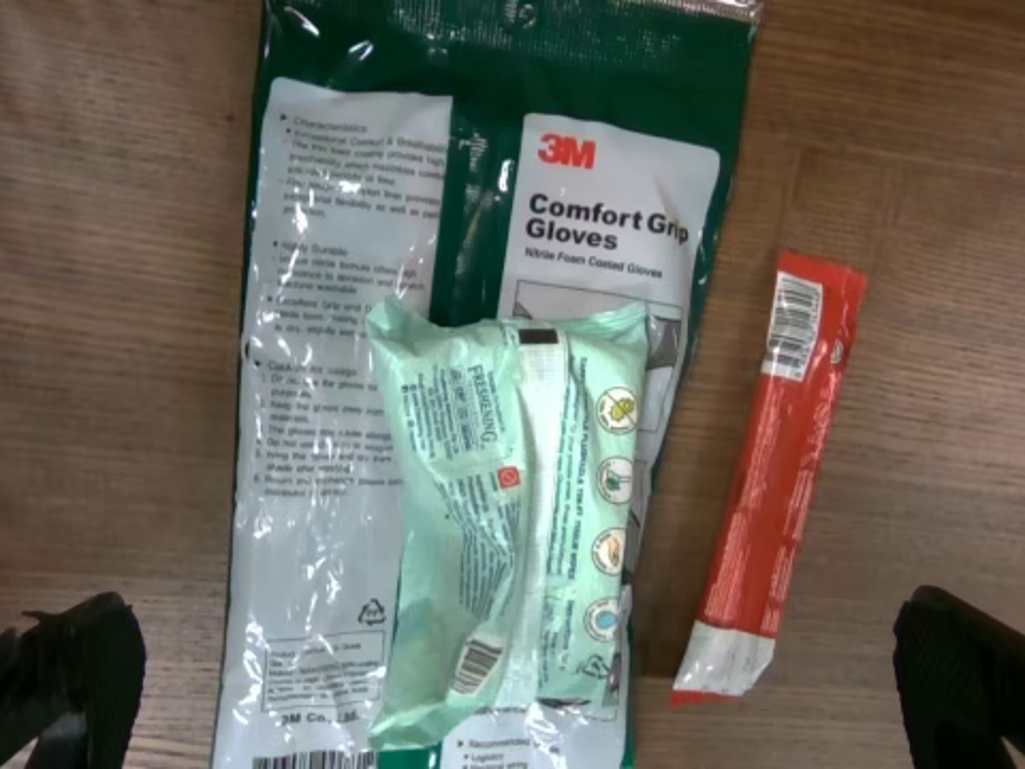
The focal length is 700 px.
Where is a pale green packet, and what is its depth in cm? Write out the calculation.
Position in the image: (507, 391)
Edge pixels: (508, 321), (508, 705)
Size in pixels = 705 - 321 = 384 px
True size ~ 10.8 cm
Distance = focal length * true size / size in pixels = 700 * 10.8 / 384 = 19.7 cm
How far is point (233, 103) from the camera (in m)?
0.200
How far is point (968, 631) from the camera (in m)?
0.079
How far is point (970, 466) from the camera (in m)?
0.244
